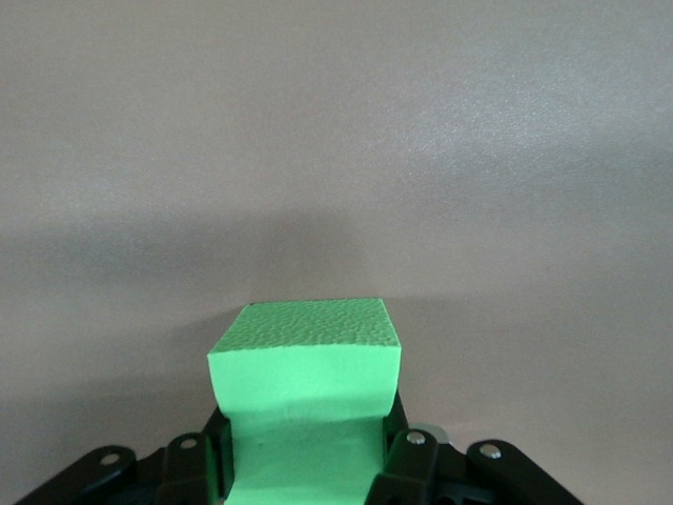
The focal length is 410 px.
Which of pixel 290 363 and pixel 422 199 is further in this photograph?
pixel 422 199

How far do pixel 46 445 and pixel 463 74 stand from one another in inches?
10.03

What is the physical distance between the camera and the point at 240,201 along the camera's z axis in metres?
0.176

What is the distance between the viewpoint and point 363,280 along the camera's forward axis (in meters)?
0.181

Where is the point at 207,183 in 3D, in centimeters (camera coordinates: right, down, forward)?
(-5.6, -3.0, 17.5)

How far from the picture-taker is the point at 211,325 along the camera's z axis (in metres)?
0.184

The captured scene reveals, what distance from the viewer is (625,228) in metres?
0.178

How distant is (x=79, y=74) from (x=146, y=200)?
58 millimetres

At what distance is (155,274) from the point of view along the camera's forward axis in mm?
180

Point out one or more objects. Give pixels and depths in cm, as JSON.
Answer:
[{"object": "green block", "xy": [304, 409], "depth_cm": 12.5}]

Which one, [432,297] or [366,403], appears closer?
[366,403]

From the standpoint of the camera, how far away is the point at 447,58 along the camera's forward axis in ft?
0.549

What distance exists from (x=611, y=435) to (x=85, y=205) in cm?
26.4

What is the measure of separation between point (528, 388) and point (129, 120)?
21.4 centimetres

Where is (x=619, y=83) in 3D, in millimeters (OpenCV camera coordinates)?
(118, -71, 169)

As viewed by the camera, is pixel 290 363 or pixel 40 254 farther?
pixel 40 254

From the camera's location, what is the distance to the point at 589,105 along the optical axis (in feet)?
0.558

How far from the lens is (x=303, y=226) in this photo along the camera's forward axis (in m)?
0.178
